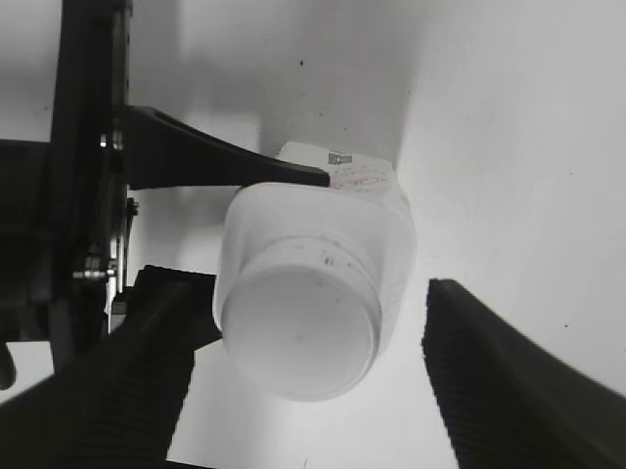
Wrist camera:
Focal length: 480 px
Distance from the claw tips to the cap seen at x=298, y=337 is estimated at 1.0 cm.
